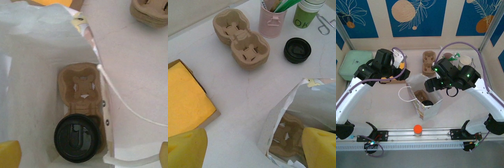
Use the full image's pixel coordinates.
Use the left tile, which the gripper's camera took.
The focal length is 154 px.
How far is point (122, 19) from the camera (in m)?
0.405
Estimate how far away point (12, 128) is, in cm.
21.7
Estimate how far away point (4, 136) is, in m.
0.199
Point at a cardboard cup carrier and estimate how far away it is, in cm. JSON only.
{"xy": [81, 88], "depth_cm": 40.4}
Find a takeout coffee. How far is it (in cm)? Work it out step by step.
Pixel: (78, 137)
Edge pixels: (77, 113), (77, 162)
Size in the image = 162 − 113 = 49 px
Actual size ≈ 8.7 cm
Depth = focal length × actual size ÷ size in the image = 154 × 8.7 ÷ 49 = 27.3 cm
